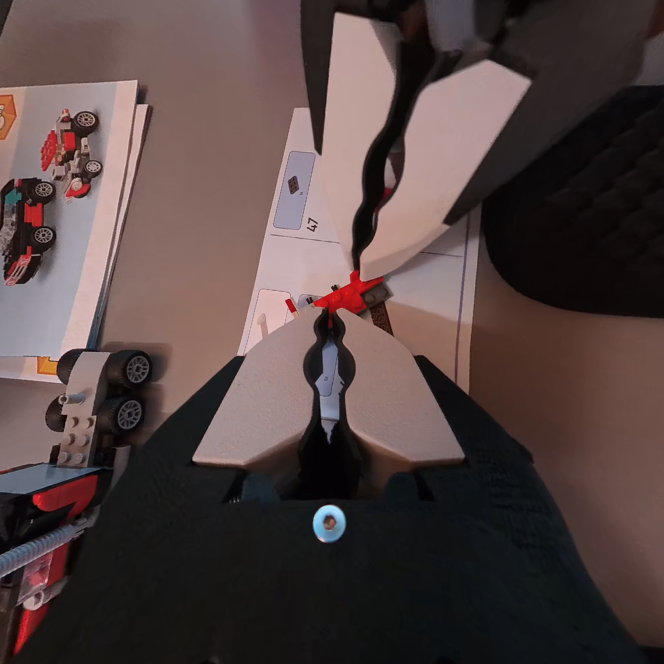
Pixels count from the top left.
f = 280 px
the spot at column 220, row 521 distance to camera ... 5.0 centimetres
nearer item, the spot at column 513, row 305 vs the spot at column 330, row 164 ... The spot at column 330, row 164
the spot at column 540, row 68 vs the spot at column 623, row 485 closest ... The spot at column 540, row 68
